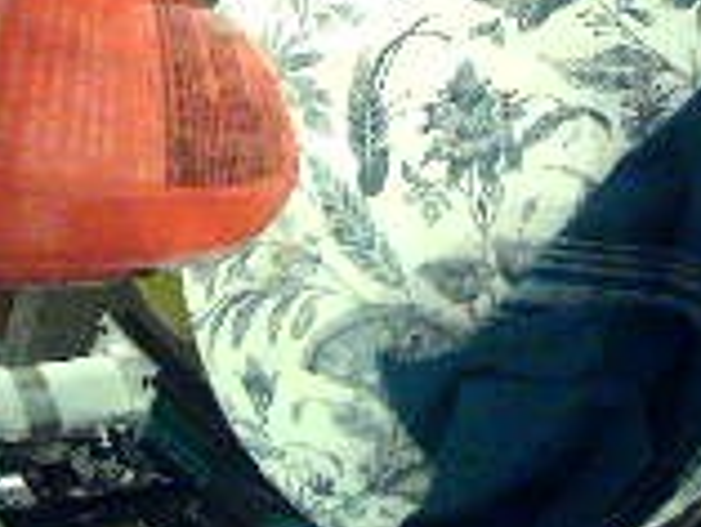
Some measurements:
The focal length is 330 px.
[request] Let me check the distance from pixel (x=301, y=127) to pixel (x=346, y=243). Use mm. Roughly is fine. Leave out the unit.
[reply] 97
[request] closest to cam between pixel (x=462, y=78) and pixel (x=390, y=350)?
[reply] pixel (x=462, y=78)
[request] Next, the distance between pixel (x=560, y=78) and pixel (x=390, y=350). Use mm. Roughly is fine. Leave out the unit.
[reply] 215
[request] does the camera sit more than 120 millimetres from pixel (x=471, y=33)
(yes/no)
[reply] yes
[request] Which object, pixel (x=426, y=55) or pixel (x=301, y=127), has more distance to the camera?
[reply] pixel (x=301, y=127)
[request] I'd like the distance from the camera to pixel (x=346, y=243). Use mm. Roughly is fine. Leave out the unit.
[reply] 257
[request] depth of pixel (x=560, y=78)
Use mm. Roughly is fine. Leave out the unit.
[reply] 187
